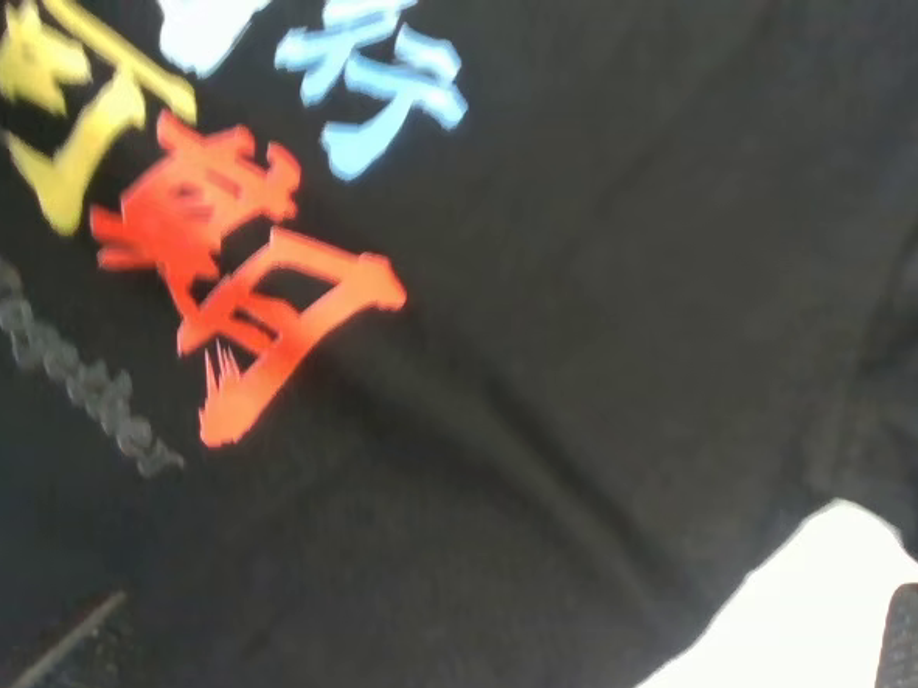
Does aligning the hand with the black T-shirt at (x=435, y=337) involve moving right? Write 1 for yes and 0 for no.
0
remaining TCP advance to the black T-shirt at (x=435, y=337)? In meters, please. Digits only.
0.099
